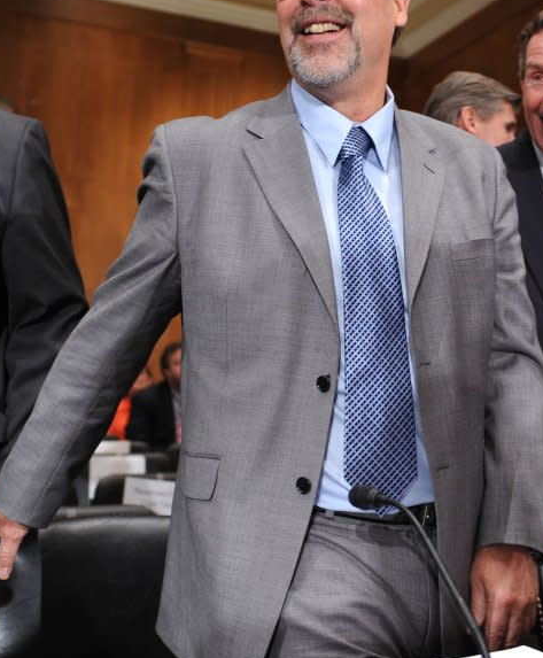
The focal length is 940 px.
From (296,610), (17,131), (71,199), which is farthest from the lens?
(71,199)

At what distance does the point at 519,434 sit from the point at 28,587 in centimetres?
78

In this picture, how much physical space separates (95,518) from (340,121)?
78 cm

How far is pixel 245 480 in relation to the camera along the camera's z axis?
1.39 metres

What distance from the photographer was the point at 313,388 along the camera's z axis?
54.8 inches

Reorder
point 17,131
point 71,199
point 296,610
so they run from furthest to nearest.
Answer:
point 71,199
point 17,131
point 296,610

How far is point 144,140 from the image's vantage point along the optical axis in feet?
25.5

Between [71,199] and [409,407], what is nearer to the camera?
[409,407]

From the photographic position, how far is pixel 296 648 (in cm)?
134

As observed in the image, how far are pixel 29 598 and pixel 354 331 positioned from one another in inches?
23.8

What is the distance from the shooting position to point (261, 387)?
1404mm

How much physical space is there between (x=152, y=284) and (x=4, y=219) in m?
0.51

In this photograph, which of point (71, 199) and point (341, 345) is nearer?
point (341, 345)

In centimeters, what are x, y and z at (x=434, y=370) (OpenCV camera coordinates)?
(25, 6, 145)

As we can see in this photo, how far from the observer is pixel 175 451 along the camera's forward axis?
12.5ft

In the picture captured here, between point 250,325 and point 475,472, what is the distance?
0.43m

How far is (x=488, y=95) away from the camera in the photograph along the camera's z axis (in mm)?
2988

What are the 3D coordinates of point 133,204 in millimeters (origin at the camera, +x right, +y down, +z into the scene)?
(-1105, -996, 7593)

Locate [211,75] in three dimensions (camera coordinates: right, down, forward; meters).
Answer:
(-0.51, -2.15, 7.94)

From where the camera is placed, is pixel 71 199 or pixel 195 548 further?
pixel 71 199

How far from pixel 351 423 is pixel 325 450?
64mm

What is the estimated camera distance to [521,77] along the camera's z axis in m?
2.26

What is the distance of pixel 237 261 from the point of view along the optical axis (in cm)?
145
